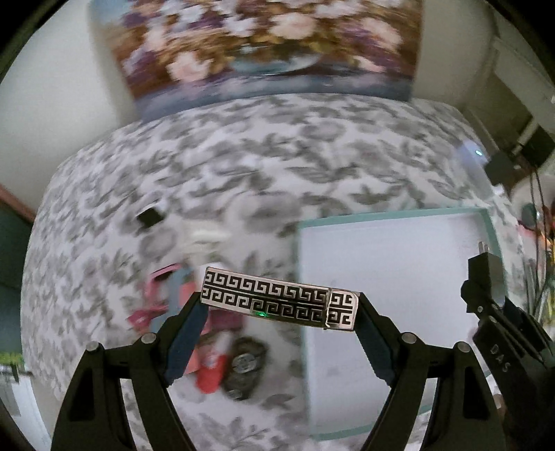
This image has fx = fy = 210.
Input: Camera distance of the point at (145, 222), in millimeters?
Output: 254 millimeters.
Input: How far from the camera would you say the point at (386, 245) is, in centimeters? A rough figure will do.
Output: 22 centimeters.
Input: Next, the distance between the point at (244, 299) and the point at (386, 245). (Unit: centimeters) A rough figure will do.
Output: 19 centimeters.
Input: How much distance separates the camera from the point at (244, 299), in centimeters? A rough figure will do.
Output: 10 centimeters.
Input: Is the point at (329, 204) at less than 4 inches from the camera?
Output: No.
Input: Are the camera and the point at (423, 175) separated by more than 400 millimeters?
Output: No.
